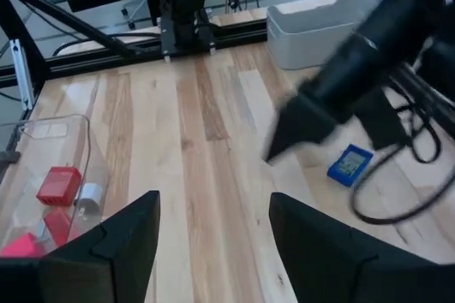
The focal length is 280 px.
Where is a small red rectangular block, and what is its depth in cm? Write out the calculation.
Location: (58, 188)
Edges: (51, 205), (70, 167)
Size in the image = sqrt((70 - 51)**2 + (205 - 167)**2) = 42 px
Actual size ~ 6.3 cm
Depth = focal length * actual size / size in the image = 280 * 6.3 / 42 = 42.0 cm
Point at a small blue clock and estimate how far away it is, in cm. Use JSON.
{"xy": [348, 167], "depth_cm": 38.7}
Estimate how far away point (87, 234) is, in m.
0.070
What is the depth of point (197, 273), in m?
0.335
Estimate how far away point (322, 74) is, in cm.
28.8
